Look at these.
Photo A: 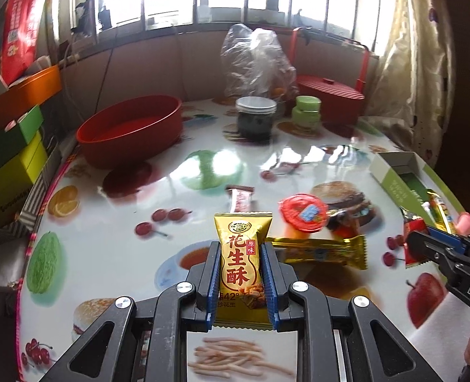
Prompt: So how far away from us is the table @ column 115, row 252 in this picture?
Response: approximately 18.5 cm

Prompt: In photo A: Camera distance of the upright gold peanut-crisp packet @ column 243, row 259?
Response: approximately 10.2 cm

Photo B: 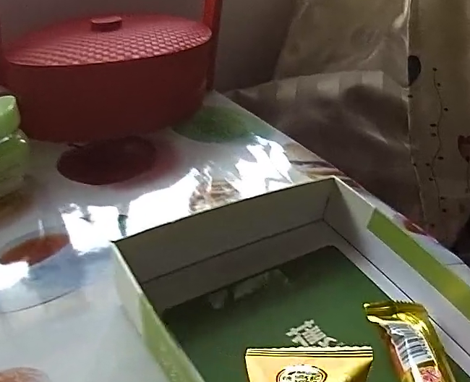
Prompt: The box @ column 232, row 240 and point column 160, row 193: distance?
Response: approximately 8.6 cm

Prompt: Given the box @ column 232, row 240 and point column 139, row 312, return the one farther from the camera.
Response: the box @ column 232, row 240

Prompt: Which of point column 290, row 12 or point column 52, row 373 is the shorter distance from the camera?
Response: point column 52, row 373

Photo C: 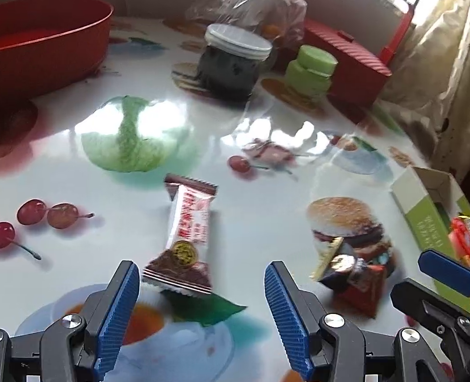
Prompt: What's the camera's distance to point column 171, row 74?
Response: approximately 27.3 cm

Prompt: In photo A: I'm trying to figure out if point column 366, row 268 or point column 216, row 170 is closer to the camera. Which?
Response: point column 366, row 268

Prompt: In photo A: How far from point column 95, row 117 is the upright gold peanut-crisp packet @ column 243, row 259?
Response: approximately 44.0 cm

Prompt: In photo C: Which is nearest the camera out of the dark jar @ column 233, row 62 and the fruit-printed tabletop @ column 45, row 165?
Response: the fruit-printed tabletop

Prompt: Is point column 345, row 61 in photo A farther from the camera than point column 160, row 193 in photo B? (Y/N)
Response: Y

